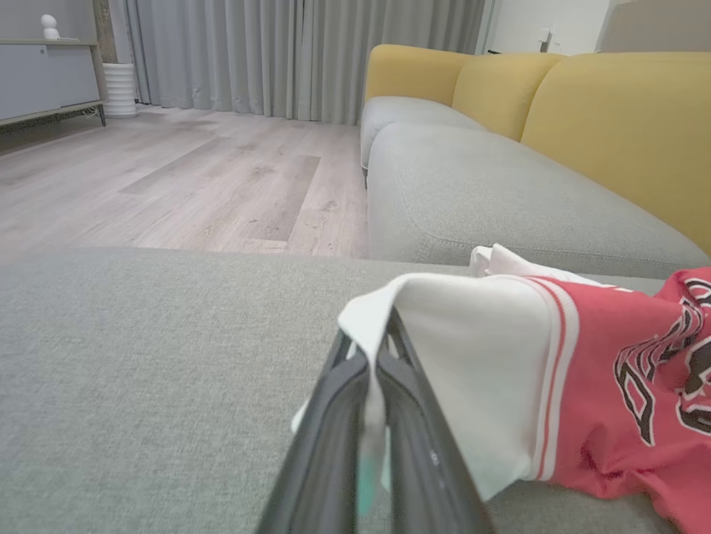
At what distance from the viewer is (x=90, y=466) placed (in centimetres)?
15.9

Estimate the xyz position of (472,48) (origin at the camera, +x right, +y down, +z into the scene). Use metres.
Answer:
(1.011, -1.889, 3.134)

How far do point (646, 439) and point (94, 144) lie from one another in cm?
256.0

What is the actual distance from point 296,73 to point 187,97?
0.999 m

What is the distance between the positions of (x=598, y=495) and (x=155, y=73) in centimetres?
396.1

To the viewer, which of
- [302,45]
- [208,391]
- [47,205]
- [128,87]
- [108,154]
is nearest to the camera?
[208,391]

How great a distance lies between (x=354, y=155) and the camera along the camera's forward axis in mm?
2347

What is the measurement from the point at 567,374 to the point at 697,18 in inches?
60.52

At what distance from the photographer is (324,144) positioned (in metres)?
2.535

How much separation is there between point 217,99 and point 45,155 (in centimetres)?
181.7

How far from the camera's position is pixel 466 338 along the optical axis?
0.121m

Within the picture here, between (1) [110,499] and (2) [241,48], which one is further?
(2) [241,48]

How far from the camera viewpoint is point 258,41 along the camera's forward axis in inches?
122.71

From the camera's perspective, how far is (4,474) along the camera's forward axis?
0.504 feet

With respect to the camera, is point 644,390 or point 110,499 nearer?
point 110,499

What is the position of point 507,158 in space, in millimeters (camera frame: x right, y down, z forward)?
(394, -280, 929)

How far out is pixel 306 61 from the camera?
125.33 inches

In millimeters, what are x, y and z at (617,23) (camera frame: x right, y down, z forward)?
(1048, -979, 1395)

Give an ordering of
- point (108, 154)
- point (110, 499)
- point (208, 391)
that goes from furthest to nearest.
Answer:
point (108, 154) > point (208, 391) > point (110, 499)

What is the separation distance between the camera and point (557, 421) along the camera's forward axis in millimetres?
144

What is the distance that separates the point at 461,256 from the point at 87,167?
1861mm

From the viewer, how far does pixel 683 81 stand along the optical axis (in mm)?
747
